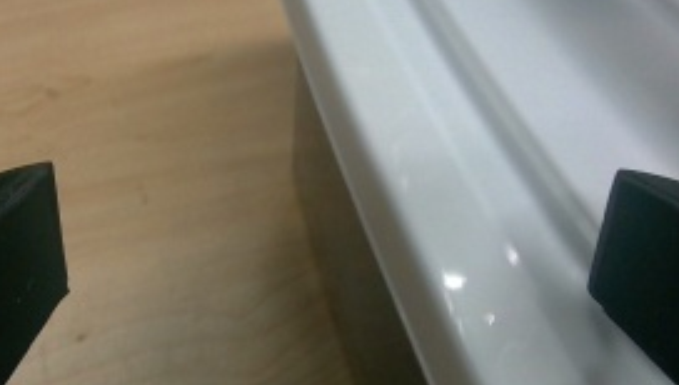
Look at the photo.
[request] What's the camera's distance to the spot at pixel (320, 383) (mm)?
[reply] Depth: 223 millimetres.
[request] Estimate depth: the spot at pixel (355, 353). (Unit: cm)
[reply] Somewhere near 23.3 centimetres.
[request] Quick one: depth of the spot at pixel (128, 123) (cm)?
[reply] It's 27.9 centimetres away.
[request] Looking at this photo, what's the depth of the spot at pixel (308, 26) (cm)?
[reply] That's 14.9 centimetres.
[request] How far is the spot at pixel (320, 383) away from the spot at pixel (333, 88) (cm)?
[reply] Straight line: 13.5 centimetres.
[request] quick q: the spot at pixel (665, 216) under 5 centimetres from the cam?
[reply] no
